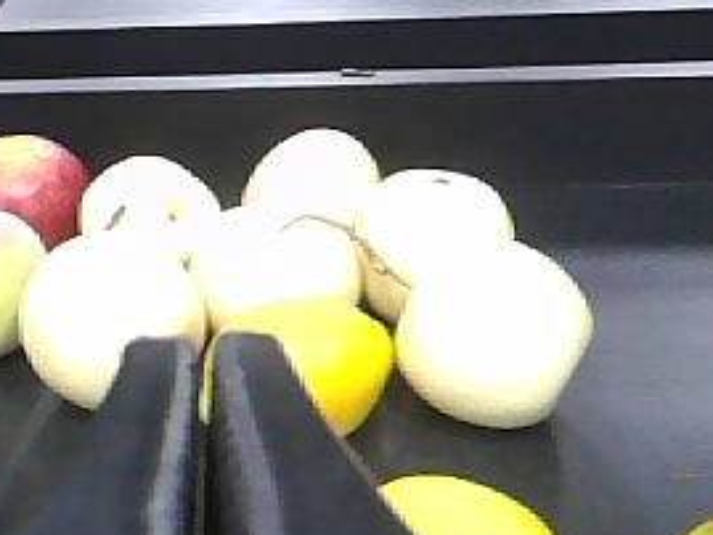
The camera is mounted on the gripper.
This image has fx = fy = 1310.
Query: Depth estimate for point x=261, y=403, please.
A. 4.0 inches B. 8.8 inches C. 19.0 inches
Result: A
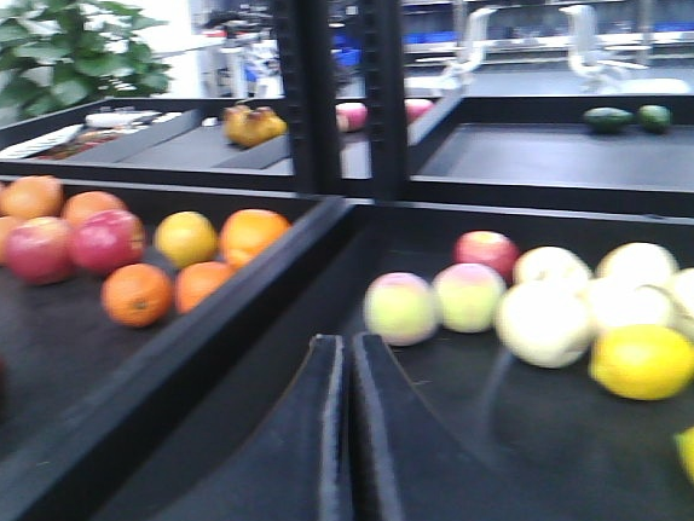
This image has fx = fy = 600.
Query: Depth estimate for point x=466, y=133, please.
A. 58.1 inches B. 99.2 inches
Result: A
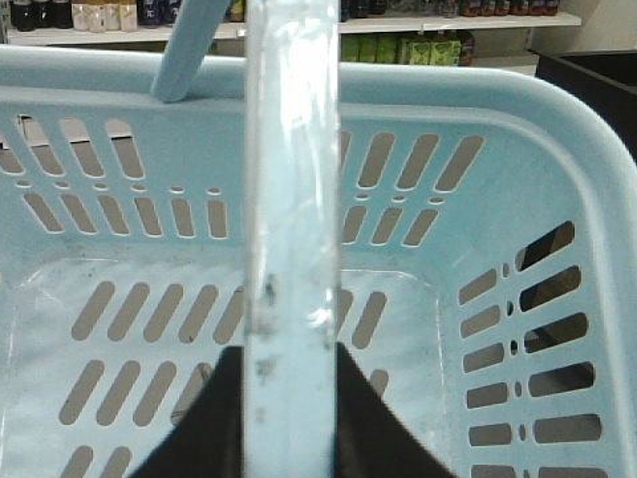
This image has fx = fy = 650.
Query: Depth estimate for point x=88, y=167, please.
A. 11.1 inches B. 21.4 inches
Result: A
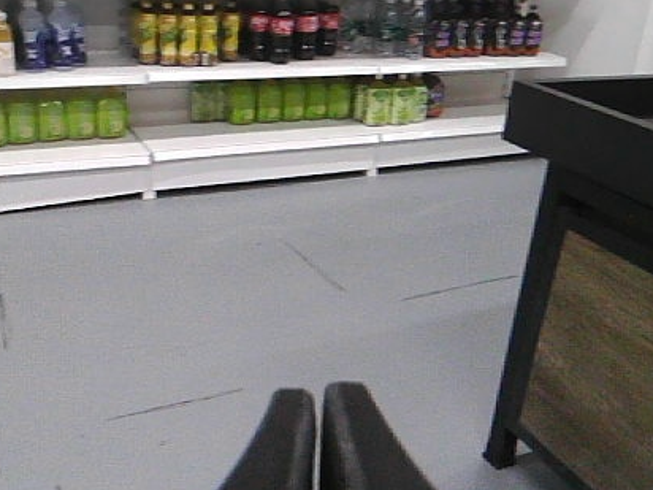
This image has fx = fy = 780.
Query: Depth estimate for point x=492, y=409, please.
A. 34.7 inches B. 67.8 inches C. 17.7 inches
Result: B
